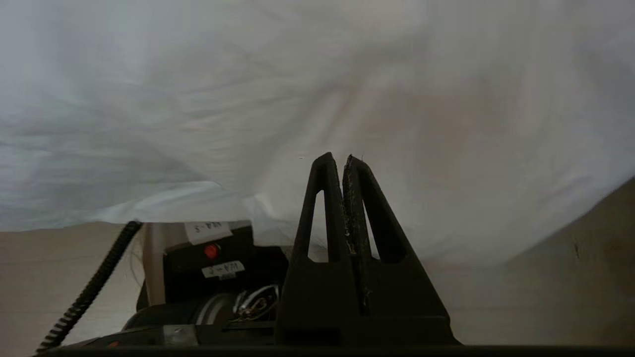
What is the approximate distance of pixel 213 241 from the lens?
695 mm

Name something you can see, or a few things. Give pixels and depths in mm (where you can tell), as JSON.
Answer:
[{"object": "red button", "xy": [211, 251], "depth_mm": 698}, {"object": "coiled cable", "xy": [94, 287]}]

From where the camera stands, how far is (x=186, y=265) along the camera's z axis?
28.41 inches

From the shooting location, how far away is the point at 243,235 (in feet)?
2.237

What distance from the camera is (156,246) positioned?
73.8cm
